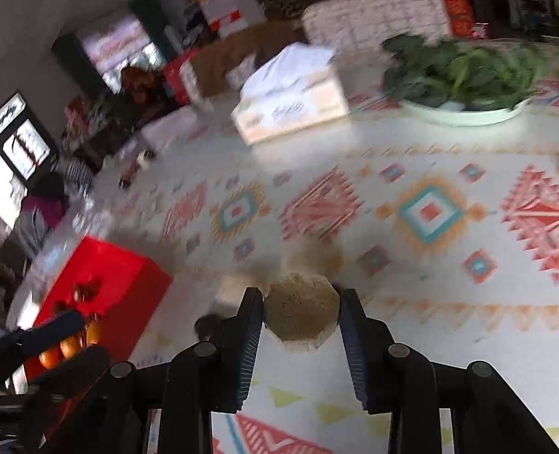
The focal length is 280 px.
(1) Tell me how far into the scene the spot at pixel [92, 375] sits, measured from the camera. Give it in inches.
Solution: From the lens, the spot at pixel [92, 375] is about 4 inches away.
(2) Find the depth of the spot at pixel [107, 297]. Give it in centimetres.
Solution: The spot at pixel [107, 297] lies at roughly 29 centimetres from the camera.
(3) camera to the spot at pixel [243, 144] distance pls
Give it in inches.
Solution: The distance between the lens and the spot at pixel [243, 144] is 15 inches.
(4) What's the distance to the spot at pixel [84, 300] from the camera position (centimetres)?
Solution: From the lens, the spot at pixel [84, 300] is about 29 centimetres away.
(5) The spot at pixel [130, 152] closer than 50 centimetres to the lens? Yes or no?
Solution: No
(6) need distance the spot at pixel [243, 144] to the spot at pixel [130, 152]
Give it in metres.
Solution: The spot at pixel [243, 144] and the spot at pixel [130, 152] are 0.53 metres apart.
